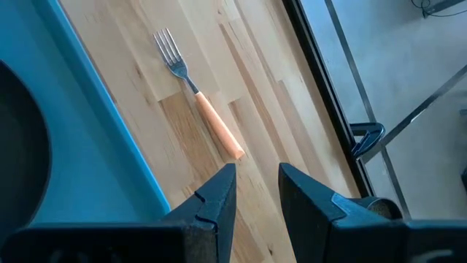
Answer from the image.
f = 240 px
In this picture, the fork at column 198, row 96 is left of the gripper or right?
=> Left.
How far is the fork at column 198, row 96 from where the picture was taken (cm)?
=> Approx. 33.5 centimeters.
